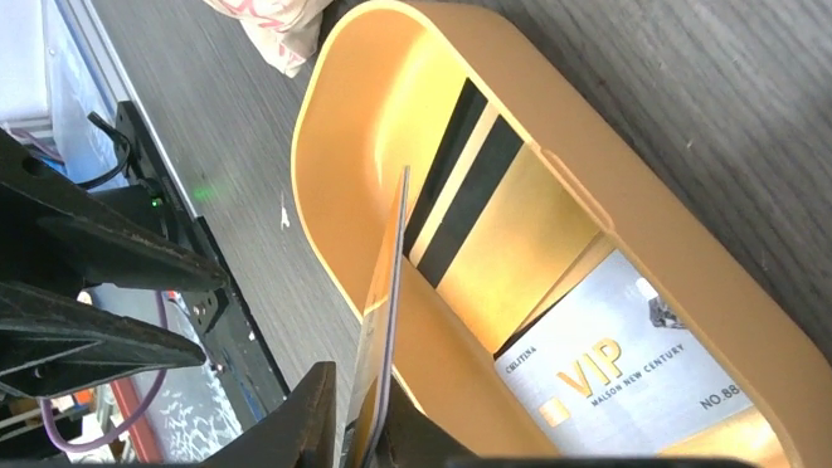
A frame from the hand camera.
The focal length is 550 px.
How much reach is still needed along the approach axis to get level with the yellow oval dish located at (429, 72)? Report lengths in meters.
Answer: Depth-wise, along the approach, the yellow oval dish lies in front of the fingers by 0.104 m.
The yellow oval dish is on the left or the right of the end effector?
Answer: From the hand's current position, the yellow oval dish is to the right.
